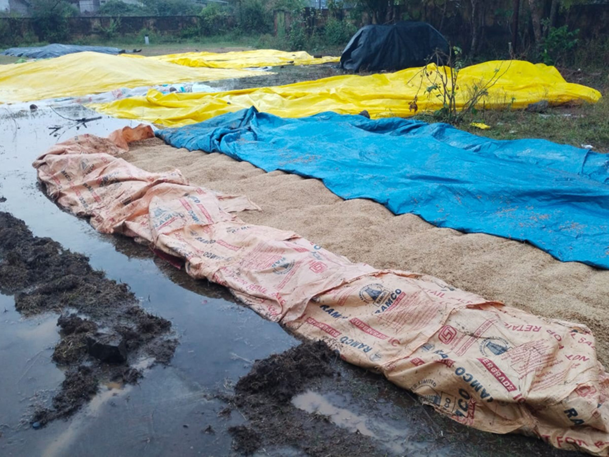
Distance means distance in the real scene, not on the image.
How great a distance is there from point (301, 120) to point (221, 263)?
347 cm

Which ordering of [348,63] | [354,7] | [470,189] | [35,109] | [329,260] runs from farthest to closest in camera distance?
1. [354,7]
2. [348,63]
3. [35,109]
4. [470,189]
5. [329,260]

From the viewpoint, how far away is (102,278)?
10.5 feet

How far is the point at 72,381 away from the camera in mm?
2279

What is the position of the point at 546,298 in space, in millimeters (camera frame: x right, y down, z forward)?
(1224, 356, 2773)

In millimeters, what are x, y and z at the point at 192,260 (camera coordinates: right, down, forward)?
(-660, 186, 3217)

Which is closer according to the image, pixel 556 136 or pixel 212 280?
pixel 212 280

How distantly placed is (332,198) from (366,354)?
208 cm

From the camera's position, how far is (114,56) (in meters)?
10.3

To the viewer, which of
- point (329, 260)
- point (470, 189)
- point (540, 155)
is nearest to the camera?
point (329, 260)

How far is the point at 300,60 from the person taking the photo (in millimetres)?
13531

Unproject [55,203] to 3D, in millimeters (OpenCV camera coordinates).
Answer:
(-2058, -207, 4520)

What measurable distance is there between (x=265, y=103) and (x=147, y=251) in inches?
171

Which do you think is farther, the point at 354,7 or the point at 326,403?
the point at 354,7

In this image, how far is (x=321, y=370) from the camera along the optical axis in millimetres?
2340

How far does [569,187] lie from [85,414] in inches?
134

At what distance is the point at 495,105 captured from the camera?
22.5 ft

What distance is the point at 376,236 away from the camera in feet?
11.7

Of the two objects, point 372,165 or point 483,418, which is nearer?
point 483,418

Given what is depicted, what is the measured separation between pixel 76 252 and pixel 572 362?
2898 mm

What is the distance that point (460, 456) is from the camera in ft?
6.23

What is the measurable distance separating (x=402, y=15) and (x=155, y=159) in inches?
342

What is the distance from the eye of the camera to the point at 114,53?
1509 centimetres
